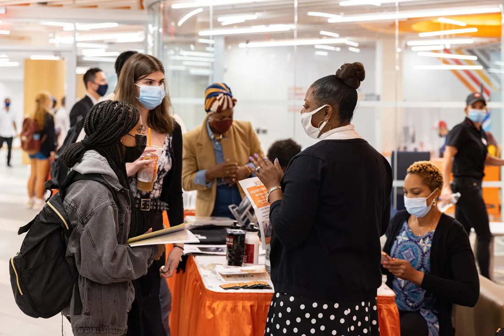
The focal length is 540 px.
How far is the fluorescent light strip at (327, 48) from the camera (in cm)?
734.0
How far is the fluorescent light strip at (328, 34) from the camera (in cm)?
734.4
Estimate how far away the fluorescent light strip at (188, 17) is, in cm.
795.7
